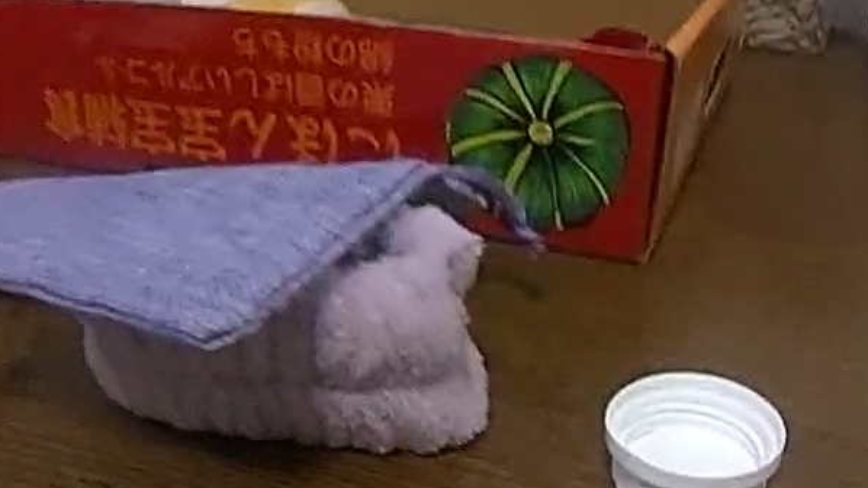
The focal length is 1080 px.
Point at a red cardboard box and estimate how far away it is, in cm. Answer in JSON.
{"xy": [280, 125], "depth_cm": 36.1}
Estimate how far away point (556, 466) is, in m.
0.259
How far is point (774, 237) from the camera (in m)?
0.382
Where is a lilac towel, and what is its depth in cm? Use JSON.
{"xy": [312, 358], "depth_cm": 23.0}
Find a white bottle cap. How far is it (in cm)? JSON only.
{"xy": [697, 445], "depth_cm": 24.1}
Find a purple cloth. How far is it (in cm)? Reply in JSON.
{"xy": [167, 244], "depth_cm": 21.1}
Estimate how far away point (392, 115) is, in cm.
34.7
